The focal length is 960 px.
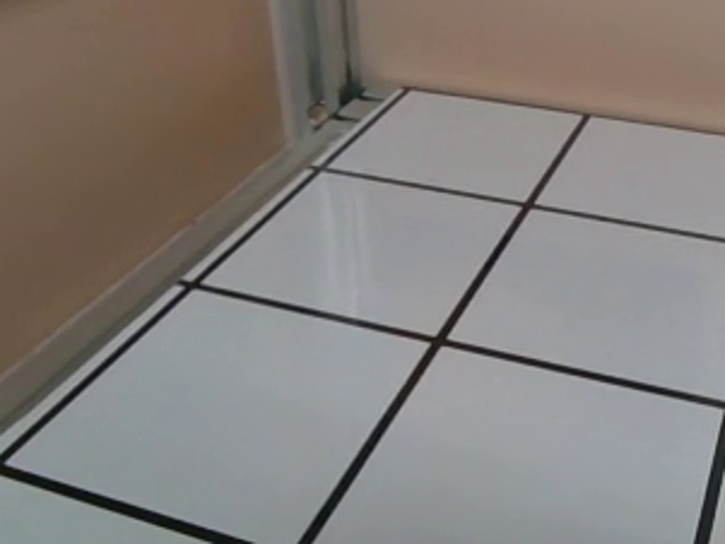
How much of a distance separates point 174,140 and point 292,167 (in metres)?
0.057

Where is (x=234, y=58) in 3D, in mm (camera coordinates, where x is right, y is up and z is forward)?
(-65, 111, 509)

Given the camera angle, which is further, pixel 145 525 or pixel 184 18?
pixel 184 18

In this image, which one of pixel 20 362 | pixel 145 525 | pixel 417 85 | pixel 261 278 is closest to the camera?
pixel 145 525

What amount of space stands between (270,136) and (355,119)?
0.179 ft

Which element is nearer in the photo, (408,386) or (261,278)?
(408,386)

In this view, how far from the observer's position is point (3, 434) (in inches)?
12.15

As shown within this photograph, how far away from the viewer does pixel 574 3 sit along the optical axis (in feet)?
1.605

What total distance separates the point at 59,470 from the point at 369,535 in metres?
0.096

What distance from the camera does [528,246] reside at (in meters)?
0.376

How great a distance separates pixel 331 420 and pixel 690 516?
112mm

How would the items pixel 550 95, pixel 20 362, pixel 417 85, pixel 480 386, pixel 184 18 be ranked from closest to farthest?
1. pixel 480 386
2. pixel 20 362
3. pixel 184 18
4. pixel 550 95
5. pixel 417 85

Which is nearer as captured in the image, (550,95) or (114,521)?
(114,521)

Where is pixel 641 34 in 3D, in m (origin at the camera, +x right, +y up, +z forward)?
(0.145, 0.124, 0.480)

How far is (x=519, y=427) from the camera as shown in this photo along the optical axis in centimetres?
28.9

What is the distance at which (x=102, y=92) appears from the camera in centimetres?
42.4

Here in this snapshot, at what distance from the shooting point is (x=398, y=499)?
0.884 ft

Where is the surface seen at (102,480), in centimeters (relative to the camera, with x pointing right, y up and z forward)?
(-7.4, -6.0, 28.8)

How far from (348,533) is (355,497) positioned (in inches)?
0.52

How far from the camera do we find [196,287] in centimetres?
37.1

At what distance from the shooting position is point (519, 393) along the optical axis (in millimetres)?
302

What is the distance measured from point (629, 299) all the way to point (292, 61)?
0.278m

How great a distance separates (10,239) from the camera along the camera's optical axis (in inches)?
15.37
